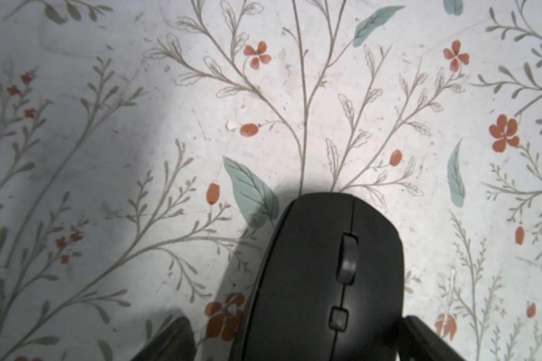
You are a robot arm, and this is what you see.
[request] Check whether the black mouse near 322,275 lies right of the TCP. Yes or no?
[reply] Yes
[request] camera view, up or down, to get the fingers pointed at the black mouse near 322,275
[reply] Up
